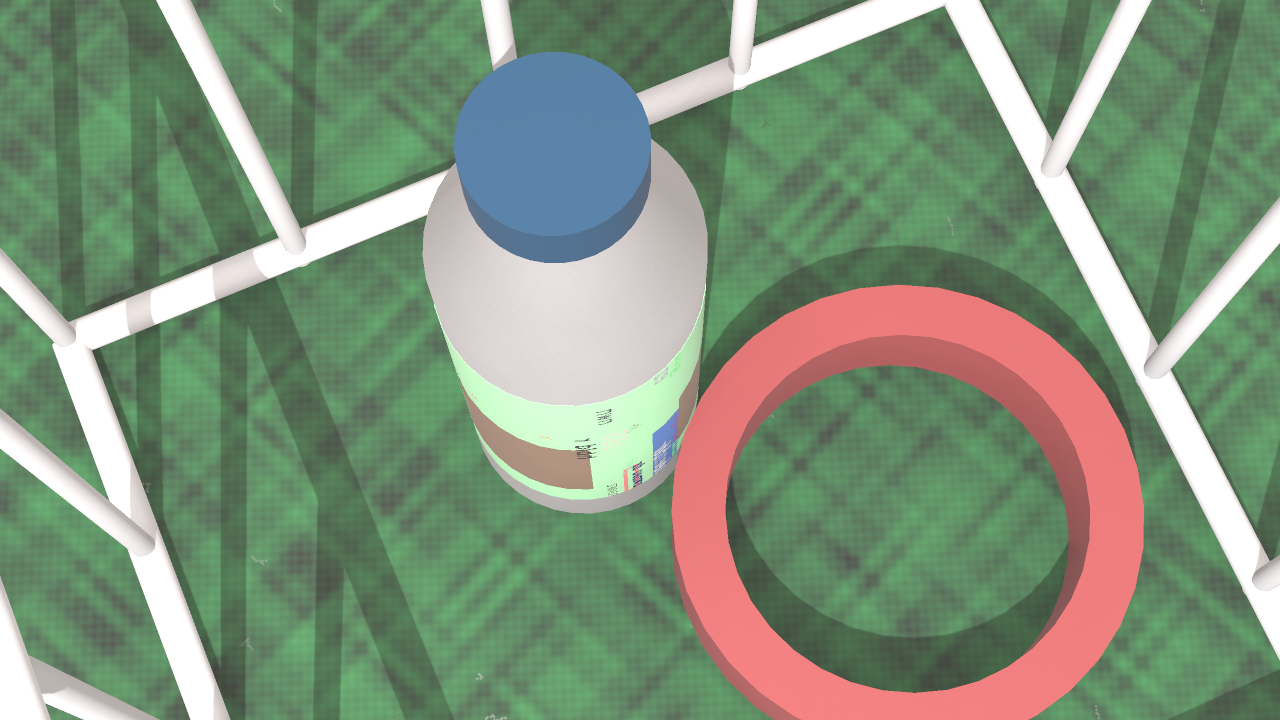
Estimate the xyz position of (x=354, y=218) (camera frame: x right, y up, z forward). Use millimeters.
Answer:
(-64, 32, 481)

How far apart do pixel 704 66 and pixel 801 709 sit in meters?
0.15

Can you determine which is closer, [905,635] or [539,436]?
[539,436]

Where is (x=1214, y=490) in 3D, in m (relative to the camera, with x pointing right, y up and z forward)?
(0.124, -0.028, 0.463)

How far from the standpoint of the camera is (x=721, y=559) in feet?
1.46

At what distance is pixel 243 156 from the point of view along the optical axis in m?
0.42

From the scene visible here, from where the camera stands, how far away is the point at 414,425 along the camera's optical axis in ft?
1.57

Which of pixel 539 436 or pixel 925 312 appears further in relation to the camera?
pixel 925 312

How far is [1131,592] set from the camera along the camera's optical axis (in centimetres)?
44.2

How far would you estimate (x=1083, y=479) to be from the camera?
45.1 centimetres

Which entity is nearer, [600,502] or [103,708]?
[103,708]

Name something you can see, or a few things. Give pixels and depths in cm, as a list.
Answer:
- bottle (569, 283): 34.4 cm

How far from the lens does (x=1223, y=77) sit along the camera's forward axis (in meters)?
0.50

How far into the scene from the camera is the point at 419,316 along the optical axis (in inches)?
19.06

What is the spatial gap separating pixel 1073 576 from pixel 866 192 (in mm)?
100

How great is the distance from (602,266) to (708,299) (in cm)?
14.4

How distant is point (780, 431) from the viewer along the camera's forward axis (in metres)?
0.48

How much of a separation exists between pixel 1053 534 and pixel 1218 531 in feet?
0.12
